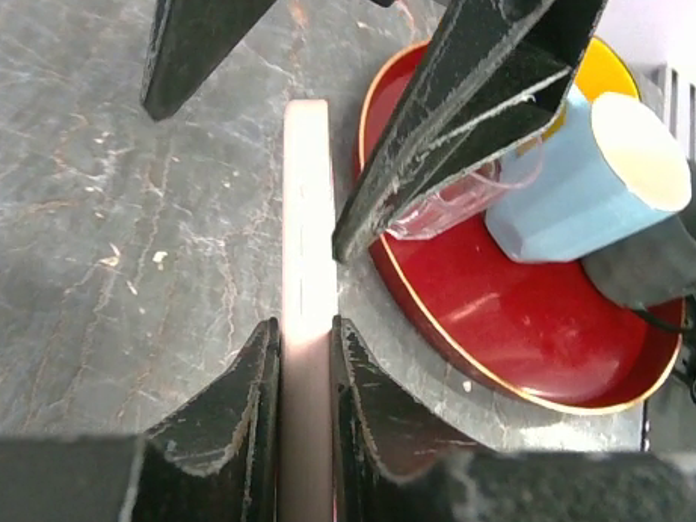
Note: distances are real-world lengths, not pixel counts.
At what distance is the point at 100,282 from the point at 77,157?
72 millimetres

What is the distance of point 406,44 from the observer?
48.6 centimetres

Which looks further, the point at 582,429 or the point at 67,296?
the point at 582,429

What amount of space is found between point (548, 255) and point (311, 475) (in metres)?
0.333

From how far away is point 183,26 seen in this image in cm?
17.5

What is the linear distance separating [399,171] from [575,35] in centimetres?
5.6

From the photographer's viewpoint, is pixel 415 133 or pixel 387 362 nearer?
pixel 415 133

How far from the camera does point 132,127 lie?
0.332 meters

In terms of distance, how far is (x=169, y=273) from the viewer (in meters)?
0.309

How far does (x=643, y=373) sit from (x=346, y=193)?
10.06 inches

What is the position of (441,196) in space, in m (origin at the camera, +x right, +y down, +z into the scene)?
(0.054, -0.037, 0.346)

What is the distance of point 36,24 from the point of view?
0.328m

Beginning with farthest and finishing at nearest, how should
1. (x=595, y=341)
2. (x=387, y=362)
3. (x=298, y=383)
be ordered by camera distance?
1. (x=595, y=341)
2. (x=387, y=362)
3. (x=298, y=383)

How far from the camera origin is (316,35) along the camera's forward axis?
43.8cm

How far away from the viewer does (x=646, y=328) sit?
47.7 cm

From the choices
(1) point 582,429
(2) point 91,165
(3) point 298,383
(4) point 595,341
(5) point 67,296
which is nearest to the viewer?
(3) point 298,383

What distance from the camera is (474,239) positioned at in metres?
0.426

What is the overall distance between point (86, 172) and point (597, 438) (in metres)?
0.368

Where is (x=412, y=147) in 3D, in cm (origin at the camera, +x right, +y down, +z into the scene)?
(1.6, -2.8, 14.5)

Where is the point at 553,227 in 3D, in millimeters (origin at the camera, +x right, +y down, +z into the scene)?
(131, -22, 385)

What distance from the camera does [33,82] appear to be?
1.030 feet

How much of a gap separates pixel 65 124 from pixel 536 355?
328 millimetres

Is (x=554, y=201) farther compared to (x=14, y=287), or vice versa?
(x=554, y=201)
